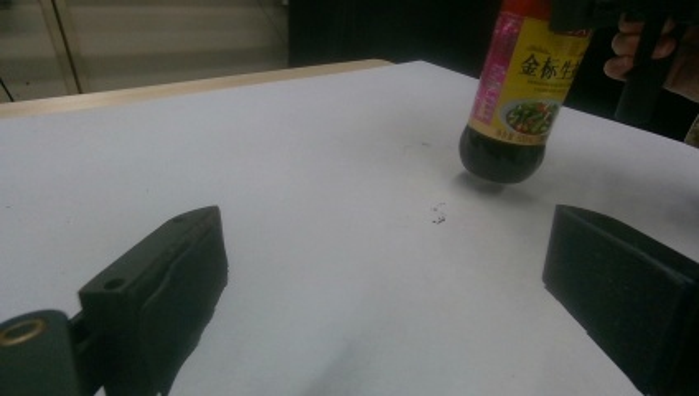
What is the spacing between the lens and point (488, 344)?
0.18m

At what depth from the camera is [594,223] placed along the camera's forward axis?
78 millimetres

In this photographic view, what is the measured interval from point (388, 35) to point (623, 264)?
1.08 meters

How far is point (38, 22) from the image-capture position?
111.2 cm

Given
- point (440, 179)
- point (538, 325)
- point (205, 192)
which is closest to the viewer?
point (538, 325)

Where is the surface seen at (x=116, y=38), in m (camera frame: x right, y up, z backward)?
(-0.845, 0.579, -1.291)

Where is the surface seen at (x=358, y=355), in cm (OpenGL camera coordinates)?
(0.5, -7.2, -16.2)

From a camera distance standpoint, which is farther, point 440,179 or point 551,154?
point 551,154

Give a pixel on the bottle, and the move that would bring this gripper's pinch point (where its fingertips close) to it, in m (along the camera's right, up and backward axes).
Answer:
(520, 99), offset (0.109, 0.075, -0.135)

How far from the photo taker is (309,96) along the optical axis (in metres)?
0.44

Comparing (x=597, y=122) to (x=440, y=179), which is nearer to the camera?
(x=440, y=179)

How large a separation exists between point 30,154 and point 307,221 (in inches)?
8.40

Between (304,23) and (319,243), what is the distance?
140.9 cm

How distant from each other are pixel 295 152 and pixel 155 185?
0.378 feet

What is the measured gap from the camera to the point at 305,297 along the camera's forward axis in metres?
0.19

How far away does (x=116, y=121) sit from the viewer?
0.32 metres

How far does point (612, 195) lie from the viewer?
1.082ft

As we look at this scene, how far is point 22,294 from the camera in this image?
16.5 cm
